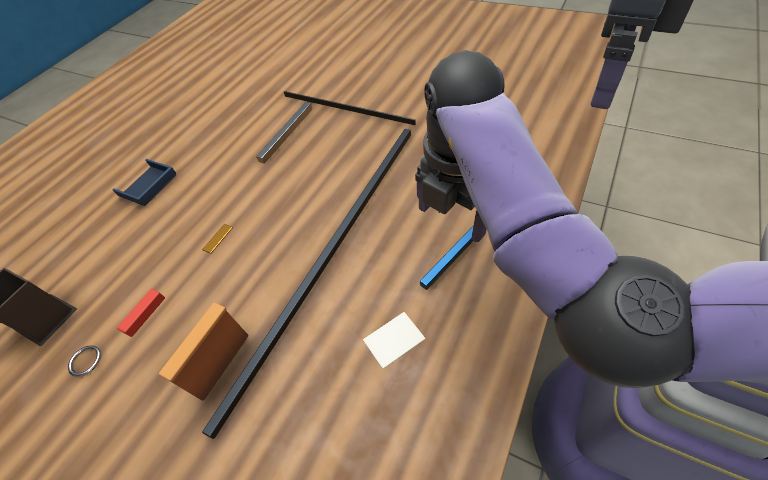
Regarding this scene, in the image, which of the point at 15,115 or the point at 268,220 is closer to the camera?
the point at 268,220

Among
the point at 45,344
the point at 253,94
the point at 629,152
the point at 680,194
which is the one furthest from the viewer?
the point at 629,152

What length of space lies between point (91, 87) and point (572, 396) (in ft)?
4.726

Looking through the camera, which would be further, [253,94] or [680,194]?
[680,194]

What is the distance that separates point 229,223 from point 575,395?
3.001 feet

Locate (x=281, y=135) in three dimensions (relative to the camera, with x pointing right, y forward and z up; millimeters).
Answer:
(-204, 825, 208)

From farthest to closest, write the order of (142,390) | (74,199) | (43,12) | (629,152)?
(43,12)
(629,152)
(74,199)
(142,390)

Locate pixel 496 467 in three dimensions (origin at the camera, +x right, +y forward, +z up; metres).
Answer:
(0.125, 0.461, -0.253)

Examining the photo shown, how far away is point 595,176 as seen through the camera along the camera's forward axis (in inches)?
67.45

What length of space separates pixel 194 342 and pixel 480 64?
43.0 cm

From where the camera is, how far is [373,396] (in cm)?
52.1

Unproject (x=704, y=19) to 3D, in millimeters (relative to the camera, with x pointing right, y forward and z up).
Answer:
(1778, 2298, 1224)

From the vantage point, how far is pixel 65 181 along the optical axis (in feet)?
2.750

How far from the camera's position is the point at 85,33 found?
115.25 inches

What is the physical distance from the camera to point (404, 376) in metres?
0.532

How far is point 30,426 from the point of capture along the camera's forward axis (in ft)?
1.792

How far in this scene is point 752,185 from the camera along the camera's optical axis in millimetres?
1601

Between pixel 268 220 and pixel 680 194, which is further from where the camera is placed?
pixel 680 194

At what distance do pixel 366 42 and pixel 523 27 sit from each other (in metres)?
0.381

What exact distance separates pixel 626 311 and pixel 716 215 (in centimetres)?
171.2

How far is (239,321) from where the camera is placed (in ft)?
1.985

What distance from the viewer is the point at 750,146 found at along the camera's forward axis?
1.718m

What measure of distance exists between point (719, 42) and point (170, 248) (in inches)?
109.05
